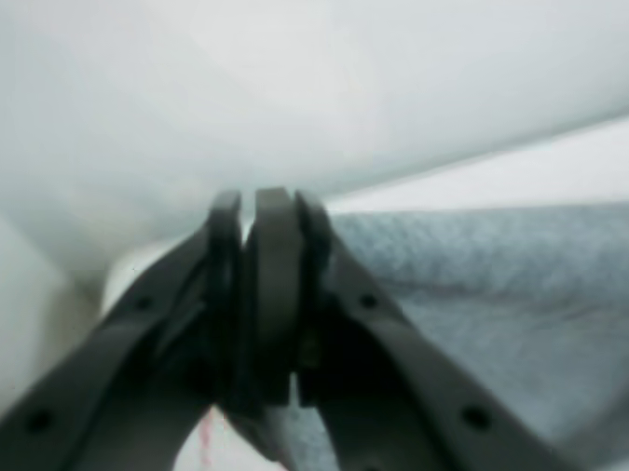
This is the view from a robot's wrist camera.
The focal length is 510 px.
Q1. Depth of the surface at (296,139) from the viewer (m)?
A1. 0.619

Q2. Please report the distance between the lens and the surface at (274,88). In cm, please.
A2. 56.5

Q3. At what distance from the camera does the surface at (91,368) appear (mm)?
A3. 67

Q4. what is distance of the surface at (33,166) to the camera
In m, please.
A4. 0.595

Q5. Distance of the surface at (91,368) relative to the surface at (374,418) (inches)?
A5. 1.7

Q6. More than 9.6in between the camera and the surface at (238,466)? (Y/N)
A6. Y

